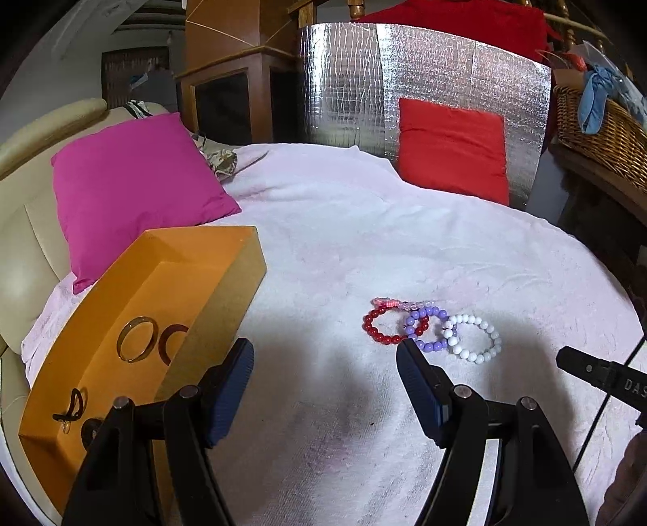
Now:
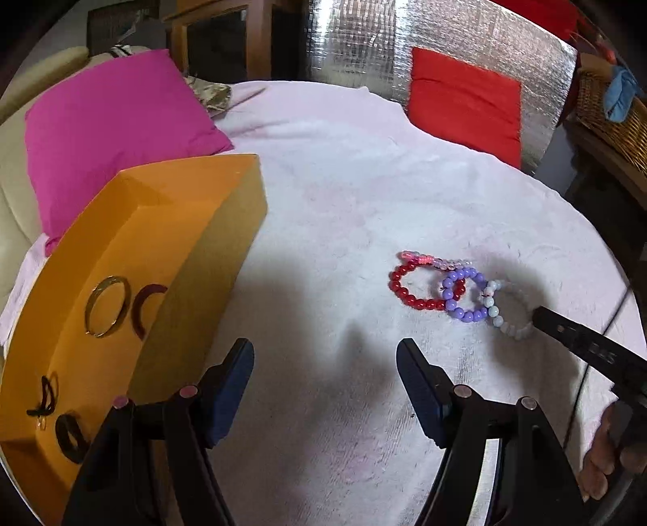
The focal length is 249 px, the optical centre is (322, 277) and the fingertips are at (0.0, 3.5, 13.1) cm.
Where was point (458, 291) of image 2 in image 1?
[422, 327]
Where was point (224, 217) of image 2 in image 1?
[232, 275]
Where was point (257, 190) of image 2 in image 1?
[257, 255]
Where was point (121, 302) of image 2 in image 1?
[150, 337]
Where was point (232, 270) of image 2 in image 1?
[238, 317]
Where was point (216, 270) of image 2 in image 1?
[225, 316]
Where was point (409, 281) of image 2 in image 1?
[380, 322]
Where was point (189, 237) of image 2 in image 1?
[205, 289]
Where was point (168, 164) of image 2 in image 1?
[186, 230]
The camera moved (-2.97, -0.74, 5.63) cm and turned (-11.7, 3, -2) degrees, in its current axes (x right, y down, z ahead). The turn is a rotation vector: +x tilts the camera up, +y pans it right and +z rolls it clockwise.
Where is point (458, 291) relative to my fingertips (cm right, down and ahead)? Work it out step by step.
Same point in image 1: (422, 327)
Lens distortion: too large to triangulate
Estimated depth: about 19.2 cm
Right of the camera: about 11.7 cm
Down from the camera: about 1.2 cm
Offset = (right, down, depth) - fingertips = (11.7, 1.2, 19.2) - (0.0, 3.5, 13.1) = (11.7, -2.3, 6.1) cm
If I closed now, would that point be between the fingertips? no
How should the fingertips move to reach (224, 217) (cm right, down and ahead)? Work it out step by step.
Same point in image 1: (232, 275)
Lens distortion: small
With the camera's turn undone = (232, 275) rotated by (11.7, -3, 2) degrees = (216, 219)
Disparity in x = 216 - 224 = -8 px, too small to triangulate
Estimated depth: about 15.6 cm
Right of the camera: about -6.6 cm
Down from the camera: about -4.1 cm
Offset = (right, down, depth) - fingertips = (-6.6, -4.1, 15.6) - (0.0, 3.5, 13.1) = (-6.6, -7.6, 2.5) cm
If I closed now, would that point be between the fingertips? no
